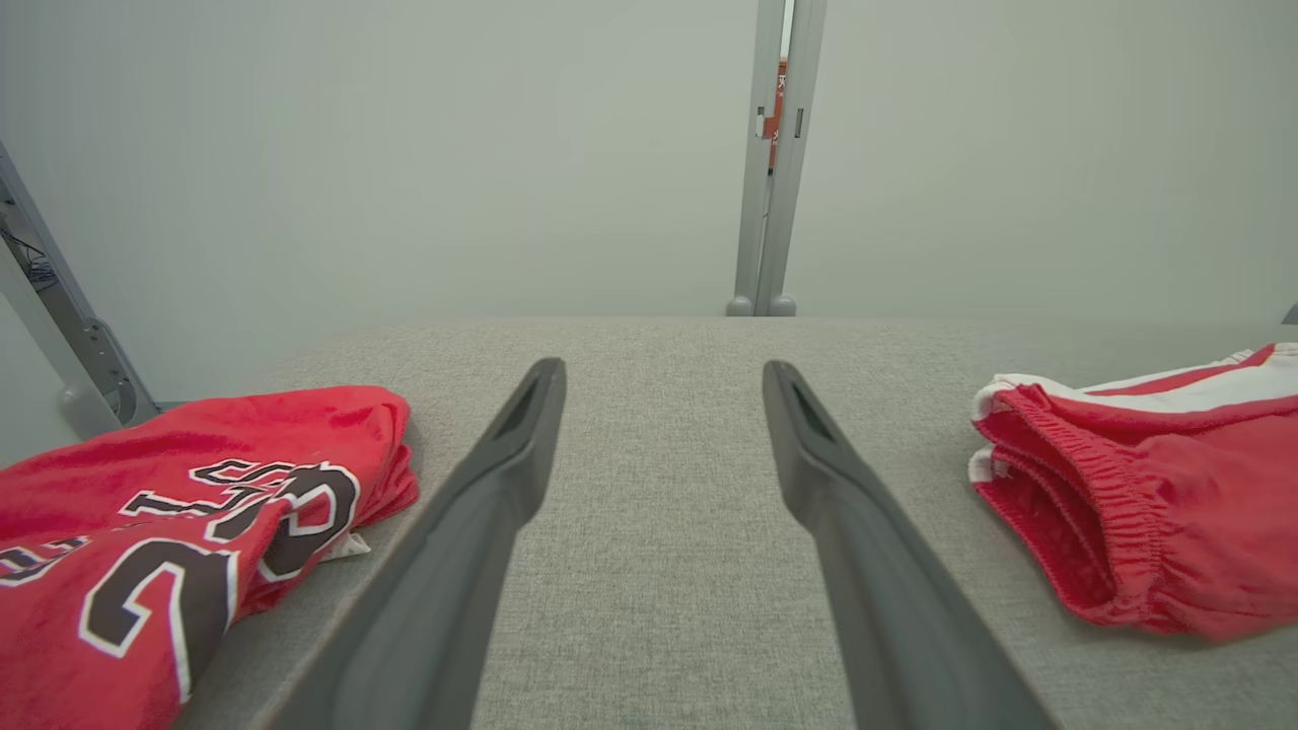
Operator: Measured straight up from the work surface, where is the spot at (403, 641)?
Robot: 133 mm.
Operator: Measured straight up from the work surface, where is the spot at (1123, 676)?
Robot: 0 mm.
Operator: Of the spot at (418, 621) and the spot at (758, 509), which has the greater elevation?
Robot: The spot at (418, 621).
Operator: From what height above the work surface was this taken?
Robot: 191 mm.
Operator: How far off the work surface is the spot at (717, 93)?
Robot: 140 mm.
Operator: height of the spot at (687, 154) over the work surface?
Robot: 69 mm.
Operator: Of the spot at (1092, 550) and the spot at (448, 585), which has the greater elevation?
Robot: The spot at (448, 585).
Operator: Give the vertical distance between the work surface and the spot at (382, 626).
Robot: 135 mm.
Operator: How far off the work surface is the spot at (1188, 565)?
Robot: 42 mm.
